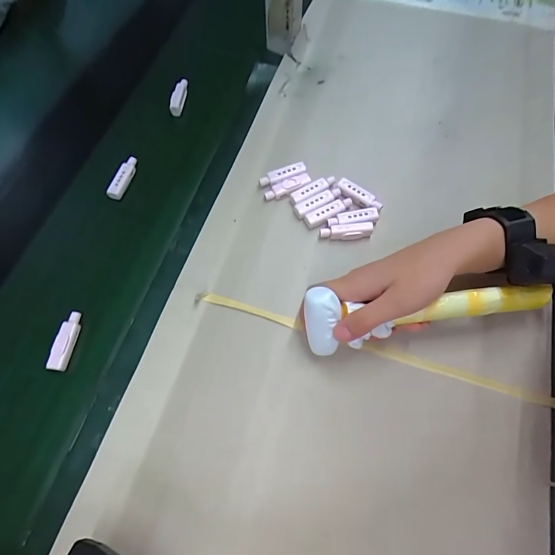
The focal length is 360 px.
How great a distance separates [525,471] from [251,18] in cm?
58.0

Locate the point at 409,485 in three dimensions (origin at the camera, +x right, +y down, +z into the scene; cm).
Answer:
(11.6, 18.2, 31.7)

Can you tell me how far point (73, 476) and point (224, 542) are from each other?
13.7 centimetres

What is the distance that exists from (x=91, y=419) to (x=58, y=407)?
0.044 meters

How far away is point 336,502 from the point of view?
1.022 ft

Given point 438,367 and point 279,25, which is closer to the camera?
point 438,367

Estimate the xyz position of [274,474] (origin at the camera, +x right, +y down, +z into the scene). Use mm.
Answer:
(-2, 174, 320)

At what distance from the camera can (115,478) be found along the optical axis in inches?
11.44

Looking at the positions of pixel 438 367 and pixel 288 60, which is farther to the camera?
pixel 288 60

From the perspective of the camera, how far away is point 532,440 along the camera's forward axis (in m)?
0.318

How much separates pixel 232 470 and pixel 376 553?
13.3cm

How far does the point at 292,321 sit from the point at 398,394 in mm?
121

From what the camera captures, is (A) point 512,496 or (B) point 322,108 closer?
(A) point 512,496

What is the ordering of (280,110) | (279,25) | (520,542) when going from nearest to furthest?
(520,542) < (279,25) < (280,110)

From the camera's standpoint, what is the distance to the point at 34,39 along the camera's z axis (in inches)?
23.97

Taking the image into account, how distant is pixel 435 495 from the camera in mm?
311

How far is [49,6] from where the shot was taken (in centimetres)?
59.1

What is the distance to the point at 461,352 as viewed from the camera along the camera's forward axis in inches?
13.57

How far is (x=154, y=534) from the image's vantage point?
279 millimetres

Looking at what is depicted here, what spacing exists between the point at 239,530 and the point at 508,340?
0.969 ft

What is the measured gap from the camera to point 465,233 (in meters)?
0.319

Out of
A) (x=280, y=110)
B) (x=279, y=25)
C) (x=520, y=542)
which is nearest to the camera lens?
(x=520, y=542)

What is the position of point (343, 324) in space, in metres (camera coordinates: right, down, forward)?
(0.056, 0.040, 0.306)
